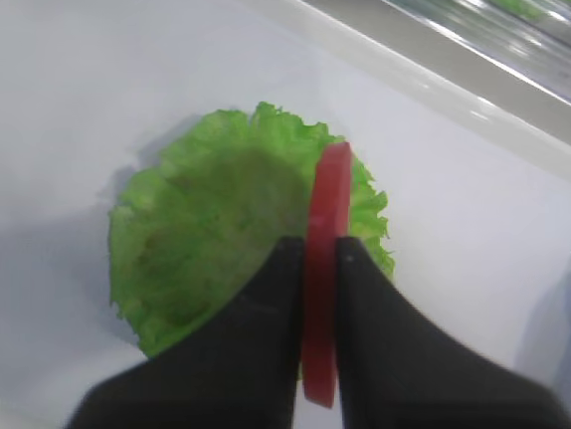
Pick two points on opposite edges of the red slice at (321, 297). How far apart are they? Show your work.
True size ≈ 6.8 cm
Endpoints: (313, 401), (334, 144)
Size in pixels = √((334 - 313)² + (401 - 144)²) = 258 px
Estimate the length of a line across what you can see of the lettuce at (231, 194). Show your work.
True size ≈ 10.4 cm
Endpoints: (111, 300), (310, 125)
Size in pixels = √((310 - 111)² + (300 - 125)²) = 265 px
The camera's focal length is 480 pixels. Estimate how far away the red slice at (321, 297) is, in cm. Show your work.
Distance from the camera = focal length × true size / size in pixels = 480 × 6.8 / 258 = 12.7 cm
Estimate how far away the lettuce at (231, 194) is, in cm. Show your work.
Distance from the camera = focal length × true size / size in pixels = 480 × 10.4 / 265 = 18.8 cm
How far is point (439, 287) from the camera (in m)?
0.241
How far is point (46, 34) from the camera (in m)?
0.207
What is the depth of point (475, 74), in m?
0.233
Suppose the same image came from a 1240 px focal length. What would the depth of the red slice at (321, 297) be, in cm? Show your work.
Distance from the camera = focal length × true size / size in pixels = 1240 × 6.8 / 258 = 32.7 cm
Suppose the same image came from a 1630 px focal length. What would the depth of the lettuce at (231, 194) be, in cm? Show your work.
Distance from the camera = focal length × true size / size in pixels = 1630 × 10.4 / 265 = 64.0 cm
